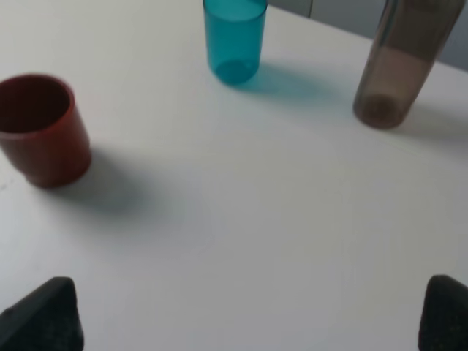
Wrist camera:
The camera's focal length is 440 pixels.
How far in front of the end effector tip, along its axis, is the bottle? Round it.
About 35cm.

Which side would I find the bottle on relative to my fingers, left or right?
Right.

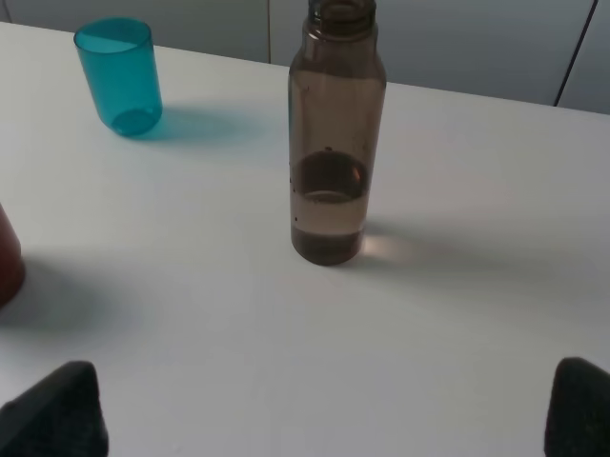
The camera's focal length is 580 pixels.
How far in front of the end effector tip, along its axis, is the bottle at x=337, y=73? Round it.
About 25cm.

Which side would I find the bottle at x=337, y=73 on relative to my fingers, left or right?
Right.

